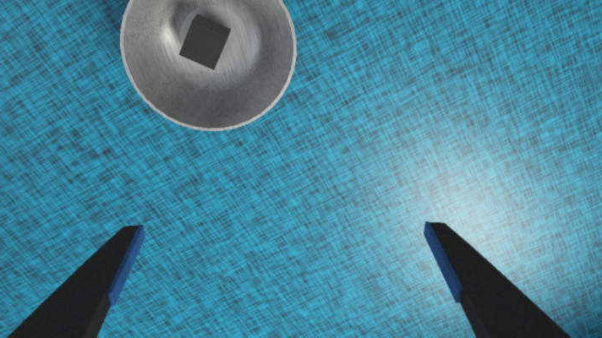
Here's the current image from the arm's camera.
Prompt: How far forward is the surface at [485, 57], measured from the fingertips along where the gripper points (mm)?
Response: 328 mm

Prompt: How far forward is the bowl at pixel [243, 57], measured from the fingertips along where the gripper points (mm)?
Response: 317 mm

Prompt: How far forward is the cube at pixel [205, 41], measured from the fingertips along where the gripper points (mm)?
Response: 281 mm

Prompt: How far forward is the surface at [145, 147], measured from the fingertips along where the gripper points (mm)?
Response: 318 mm

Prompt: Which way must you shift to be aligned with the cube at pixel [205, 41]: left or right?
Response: left

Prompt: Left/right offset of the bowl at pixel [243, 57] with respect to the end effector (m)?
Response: left 0.038 m

